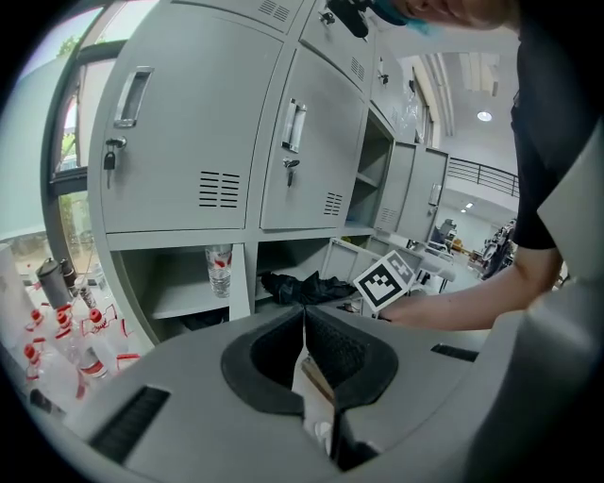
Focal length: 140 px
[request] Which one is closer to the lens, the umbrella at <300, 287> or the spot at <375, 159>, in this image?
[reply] the umbrella at <300, 287>
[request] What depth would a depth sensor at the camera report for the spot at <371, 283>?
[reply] 213 mm
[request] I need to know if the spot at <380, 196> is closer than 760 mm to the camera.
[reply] yes
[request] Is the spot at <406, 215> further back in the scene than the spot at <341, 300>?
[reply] yes
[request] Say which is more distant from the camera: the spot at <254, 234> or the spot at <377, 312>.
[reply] the spot at <254, 234>
